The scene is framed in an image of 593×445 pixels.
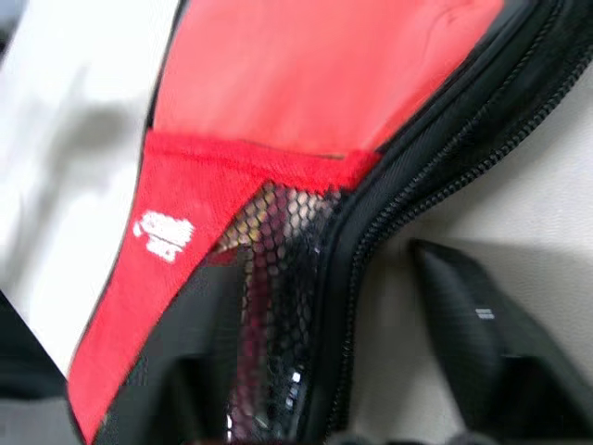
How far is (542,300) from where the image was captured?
88 millimetres

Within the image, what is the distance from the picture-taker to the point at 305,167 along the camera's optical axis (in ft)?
0.323

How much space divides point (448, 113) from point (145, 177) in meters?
0.117

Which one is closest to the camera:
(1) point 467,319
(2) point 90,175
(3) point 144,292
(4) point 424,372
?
(1) point 467,319

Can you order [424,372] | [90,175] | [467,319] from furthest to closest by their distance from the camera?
[90,175] > [424,372] > [467,319]

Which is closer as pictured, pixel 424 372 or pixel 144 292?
pixel 424 372

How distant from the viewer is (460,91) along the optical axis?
7.9cm

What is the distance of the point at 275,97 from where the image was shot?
0.118 metres

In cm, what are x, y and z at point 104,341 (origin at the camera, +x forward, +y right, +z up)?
(14.8, -7.7, -4.9)

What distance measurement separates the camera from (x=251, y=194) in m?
0.111

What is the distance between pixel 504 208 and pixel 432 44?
4.6cm

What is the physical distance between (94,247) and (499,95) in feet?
0.738

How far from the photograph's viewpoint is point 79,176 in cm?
26.3

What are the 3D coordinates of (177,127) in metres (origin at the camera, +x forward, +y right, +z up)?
(0.145, -0.046, 0.038)

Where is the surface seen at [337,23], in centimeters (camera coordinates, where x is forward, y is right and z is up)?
(10.9, 1.4, 5.9)

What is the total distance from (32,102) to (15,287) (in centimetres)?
19.9

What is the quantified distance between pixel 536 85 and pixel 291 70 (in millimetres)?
69

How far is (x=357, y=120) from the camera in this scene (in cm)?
9.6

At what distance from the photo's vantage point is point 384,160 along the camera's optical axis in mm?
85

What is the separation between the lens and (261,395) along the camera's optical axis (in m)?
0.094

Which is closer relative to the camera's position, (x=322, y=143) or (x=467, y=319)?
(x=467, y=319)

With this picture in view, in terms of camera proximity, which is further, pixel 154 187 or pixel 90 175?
pixel 90 175

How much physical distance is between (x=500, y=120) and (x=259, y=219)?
6.5 centimetres
